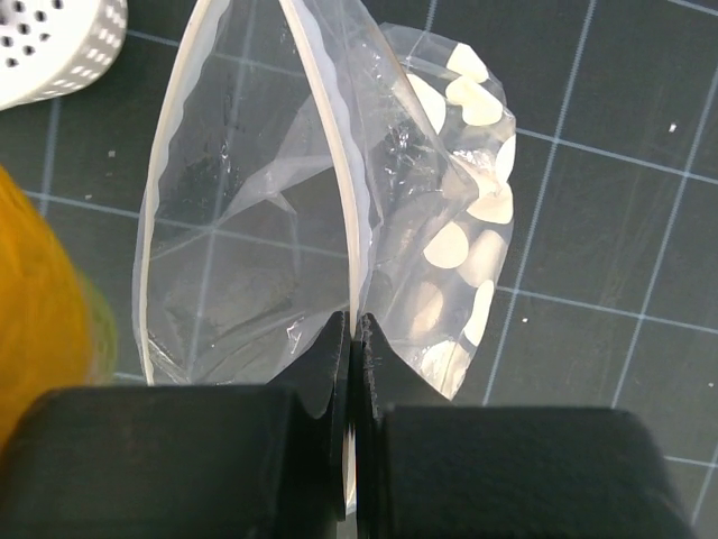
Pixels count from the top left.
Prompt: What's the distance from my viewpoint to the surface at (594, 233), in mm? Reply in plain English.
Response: Roughly 315 mm.

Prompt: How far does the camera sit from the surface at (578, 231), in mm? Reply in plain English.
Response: Its depth is about 314 mm.

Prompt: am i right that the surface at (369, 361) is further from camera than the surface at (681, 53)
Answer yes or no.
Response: no

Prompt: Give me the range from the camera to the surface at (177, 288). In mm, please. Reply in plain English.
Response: It's about 281 mm away.

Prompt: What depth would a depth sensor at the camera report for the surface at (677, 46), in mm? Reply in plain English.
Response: About 300 mm from the camera.

